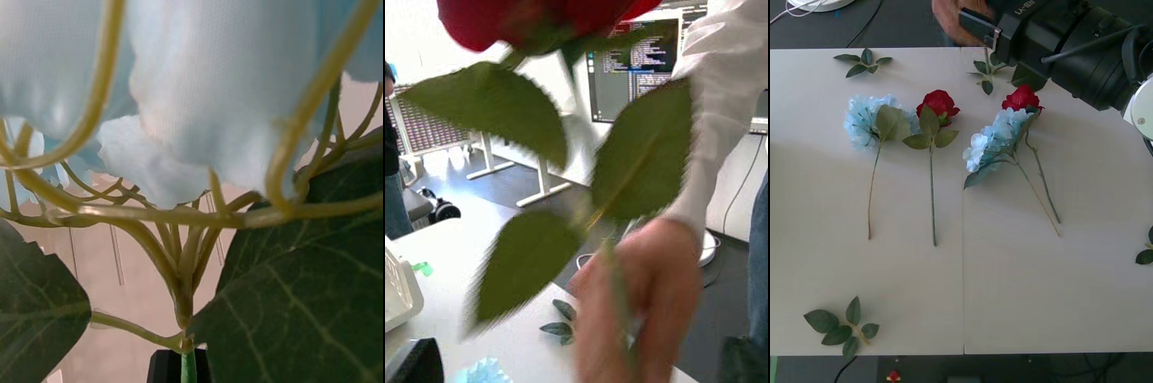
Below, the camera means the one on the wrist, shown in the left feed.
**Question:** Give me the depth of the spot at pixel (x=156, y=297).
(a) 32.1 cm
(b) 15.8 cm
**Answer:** a

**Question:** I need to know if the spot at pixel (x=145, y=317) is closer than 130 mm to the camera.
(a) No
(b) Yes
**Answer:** a

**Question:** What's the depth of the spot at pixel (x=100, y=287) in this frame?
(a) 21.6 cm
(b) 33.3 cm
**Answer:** b

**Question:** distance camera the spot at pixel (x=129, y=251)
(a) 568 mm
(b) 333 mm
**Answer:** b

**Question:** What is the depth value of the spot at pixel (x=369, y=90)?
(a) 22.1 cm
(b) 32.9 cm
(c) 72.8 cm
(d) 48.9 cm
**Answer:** b

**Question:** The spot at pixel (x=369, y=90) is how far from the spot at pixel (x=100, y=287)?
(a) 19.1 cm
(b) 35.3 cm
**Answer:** b

